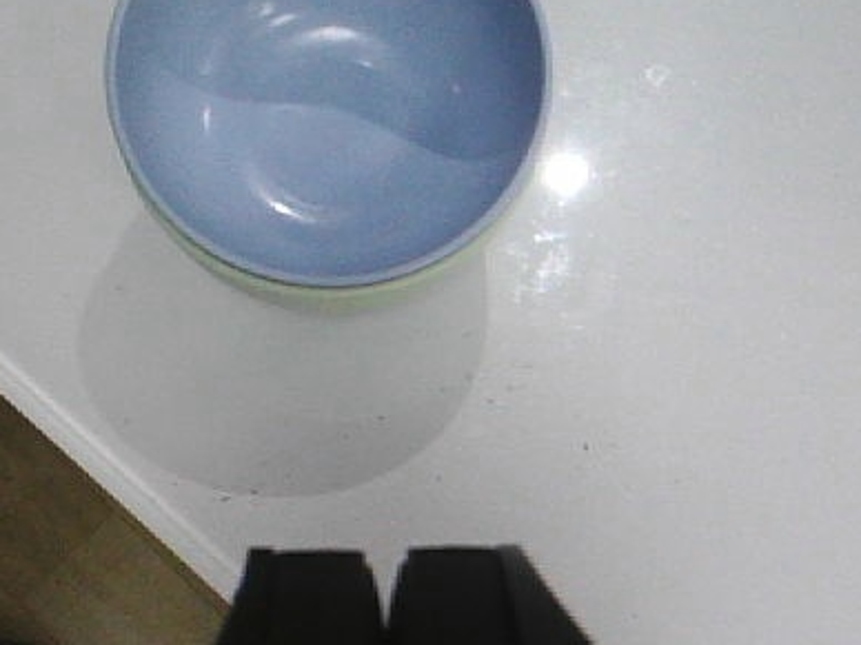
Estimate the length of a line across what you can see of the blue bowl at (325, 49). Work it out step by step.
Physical size ≈ 13.4 cm
Edge pixels: (107, 76), (544, 76)
Size in pixels = 544 - 107 = 437 px
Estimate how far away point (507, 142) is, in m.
0.353
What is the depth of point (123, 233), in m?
0.398
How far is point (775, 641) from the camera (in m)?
0.343
